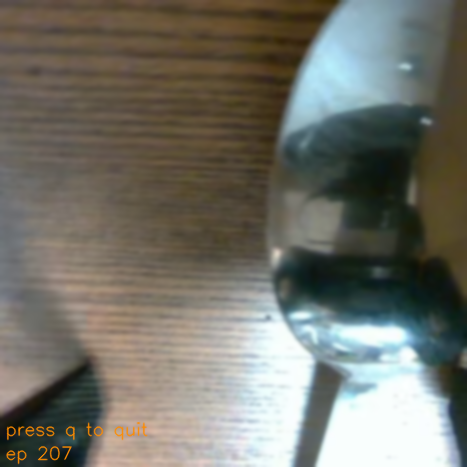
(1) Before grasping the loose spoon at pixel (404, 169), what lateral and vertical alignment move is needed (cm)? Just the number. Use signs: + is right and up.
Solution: [+2.1, +5.2]
